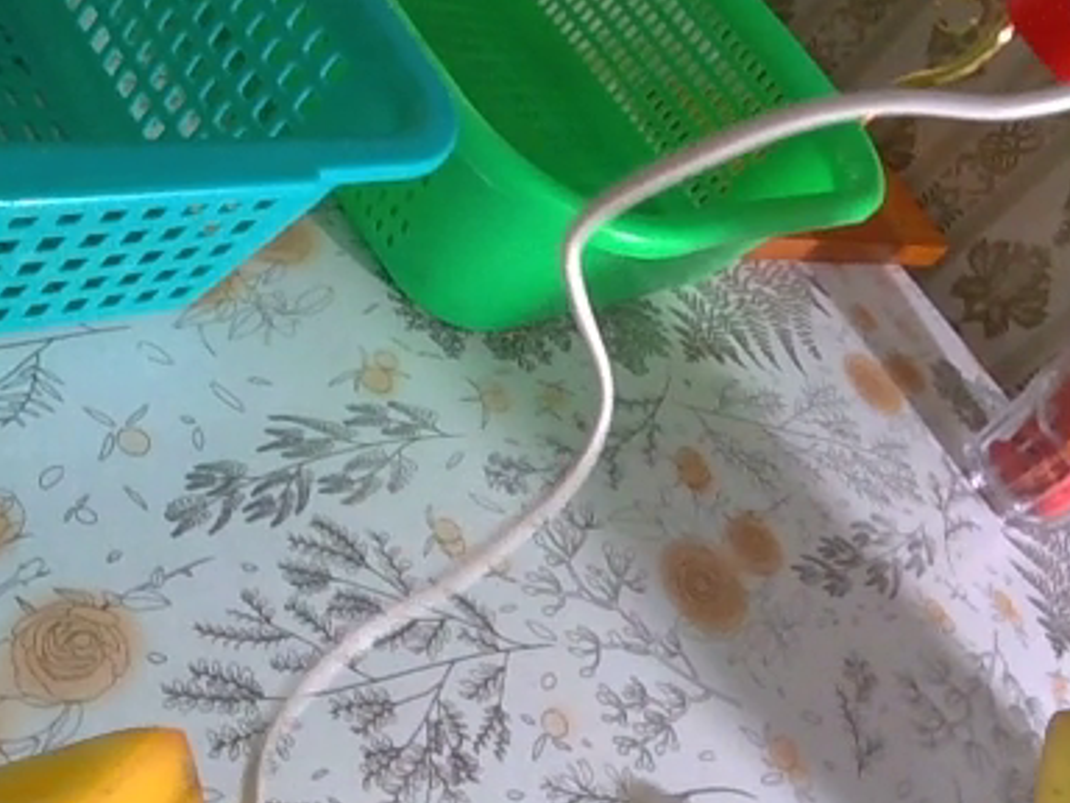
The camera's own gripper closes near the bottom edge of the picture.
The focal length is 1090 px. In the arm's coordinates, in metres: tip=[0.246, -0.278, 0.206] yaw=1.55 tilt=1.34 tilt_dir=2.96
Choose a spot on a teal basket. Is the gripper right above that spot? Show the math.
Teal basket: pixel (40, 34)
Spot straight below the gripper: below the picture
Error right in the picture ≈ -0.123 m
Error up in the picture ≈ 0.309 m
Picture right, in the arm's axes = (cos(yaw), sin(yaw)) = (cos(1.55), sin(1.55)) = (0.021, 1.000)
Picture up, in the arm's axes = (-sin(yaw), cos(yaw)) = (-1.000, 0.021)
Move = error right × picture right + error up × picture up = -0.123 × (0.021, 1.000) + 0.309 × (-1.000, 0.021) = (-0.312, -0.117) m
Target = tip + move = (0.246, -0.278) + (-0.312, -0.117) = (-0.066, -0.395) m
Distance to move = √((-0.312)² + (-0.117)²) = 0.333 m
Lined up (within 0.02 m)? 0.333 ≥ 0.02, so no
